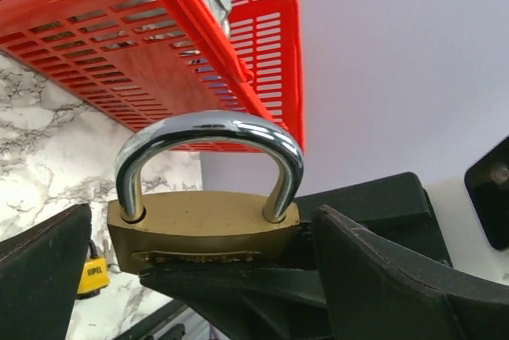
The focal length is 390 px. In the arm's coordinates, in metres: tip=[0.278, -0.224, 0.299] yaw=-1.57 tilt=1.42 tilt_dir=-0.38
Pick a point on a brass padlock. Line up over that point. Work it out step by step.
Brass padlock: at (197, 227)
Going straight down, the gripper lands at: (199, 214)
Offset right in the image ≈ -0.018 m
Offset up in the image ≈ -0.008 m
Image right, in the arm's axes = (cos(yaw), sin(yaw)) = (cos(-1.57), sin(-1.57)) = (0.001, -1.000)
Image up, in the arm's axes = (-sin(yaw), cos(yaw)) = (1.000, 0.001)
Move = offset right × image right + offset up × image up = -0.018 × (0.001, -1.000) + (-0.008) × (1.000, 0.001) = (-0.008, 0.018) m
Goal = tip + move = (0.278, -0.224) + (-0.008, 0.018) = (0.270, -0.206) m
Distance to move = √((-0.008)² + 0.018²) = 0.01970 m
Lined up before the move (within 0.02 m)? 0.01970 < 0.02, so yes
